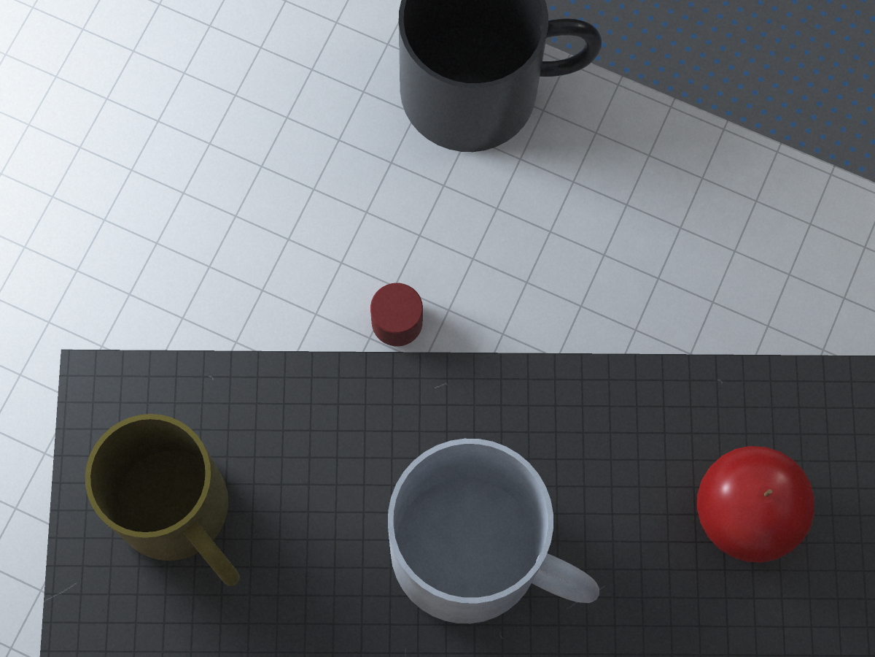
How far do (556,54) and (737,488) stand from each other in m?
0.319

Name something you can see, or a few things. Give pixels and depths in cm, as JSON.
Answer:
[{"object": "mug", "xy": [160, 490], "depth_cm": 100.5}]

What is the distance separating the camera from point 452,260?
105.2 cm

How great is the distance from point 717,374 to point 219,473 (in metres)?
0.313

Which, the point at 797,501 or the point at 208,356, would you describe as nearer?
the point at 797,501

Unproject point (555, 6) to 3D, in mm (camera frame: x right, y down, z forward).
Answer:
(153, -417, 2147)

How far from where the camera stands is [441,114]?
3.358 ft

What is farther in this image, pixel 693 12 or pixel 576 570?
pixel 693 12

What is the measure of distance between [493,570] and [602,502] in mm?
79

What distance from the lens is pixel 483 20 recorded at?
1.080m

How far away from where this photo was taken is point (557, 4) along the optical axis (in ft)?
7.047

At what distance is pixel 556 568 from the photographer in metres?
0.907

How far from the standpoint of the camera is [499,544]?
0.999 m

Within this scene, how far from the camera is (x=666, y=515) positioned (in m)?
1.009

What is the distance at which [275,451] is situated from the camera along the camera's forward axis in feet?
3.335

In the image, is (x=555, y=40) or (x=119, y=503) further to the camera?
(x=555, y=40)

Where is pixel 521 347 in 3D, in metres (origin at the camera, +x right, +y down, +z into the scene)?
(0.053, 0.012, 1.037)

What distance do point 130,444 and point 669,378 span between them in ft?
1.087
